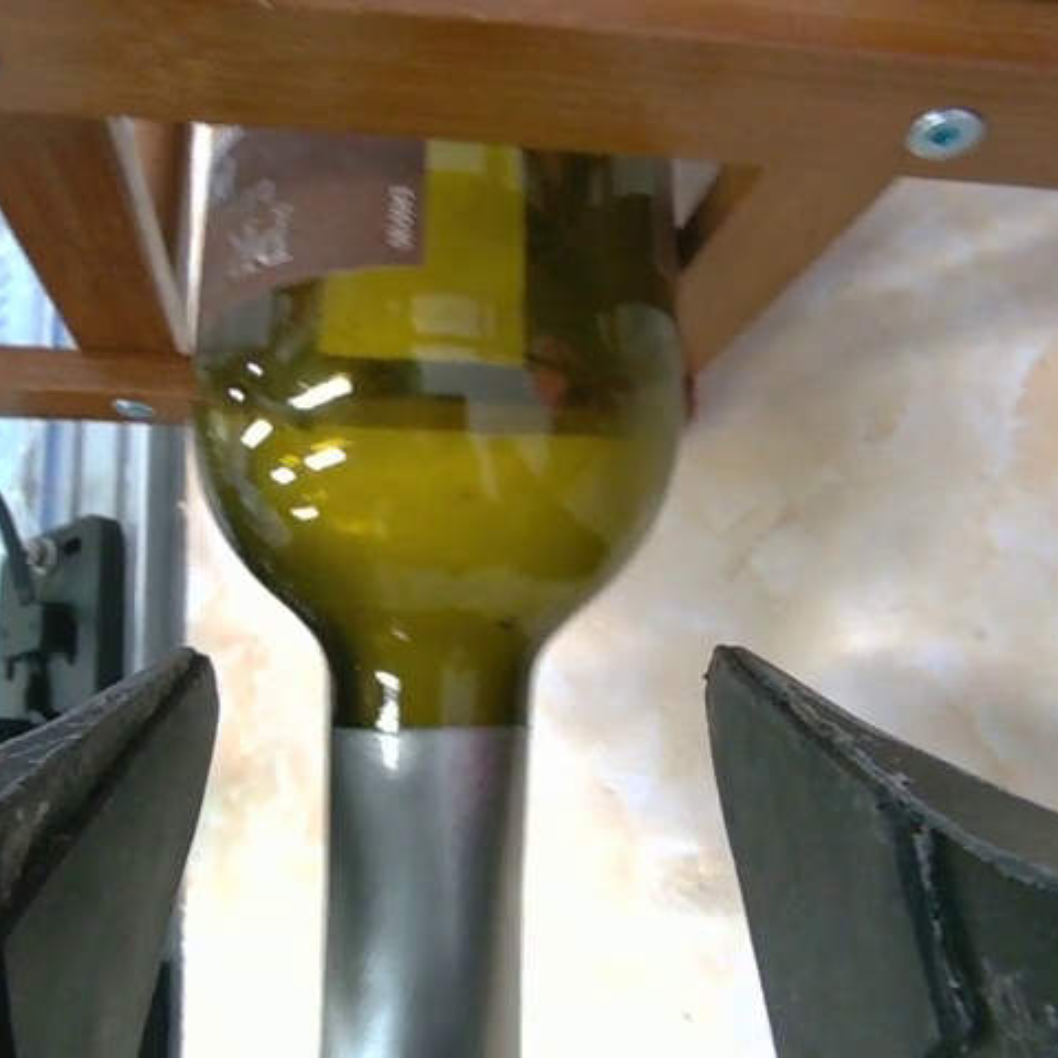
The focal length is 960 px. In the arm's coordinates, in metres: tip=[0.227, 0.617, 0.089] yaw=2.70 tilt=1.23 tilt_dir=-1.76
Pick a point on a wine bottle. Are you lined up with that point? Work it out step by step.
Wine bottle: at (435, 441)
Where the gripper would land if lowered straight down: (462, 667)
Error right in the picture ≈ 0.022 m, after correcting for the viewing angle (in raw pixels, the point is left of the landing spot)
Error up in the picture ≈ 0.021 m
Picture right, in the arm's axes = (cos(yaw), sin(yaw)) = (cos(2.70), sin(2.70)) = (-0.904, 0.427)
Picture up, in the arm's axes = (-sin(yaw), cos(yaw)) = (-0.427, -0.904)
Move = error right · picture right + error up · picture up = 0.022 · (-0.904, 0.427) + 0.021 · (-0.427, -0.904) = (-0.029, -0.010) m
Goal = tip + move = (0.227, 0.617) + (-0.029, -0.010) = (0.198, 0.607) m
Distance to move = √((-0.029)² + (-0.010)²) = 0.031 m
Lined up (within 0.02 m)? 0.031 ≥ 0.02, so no
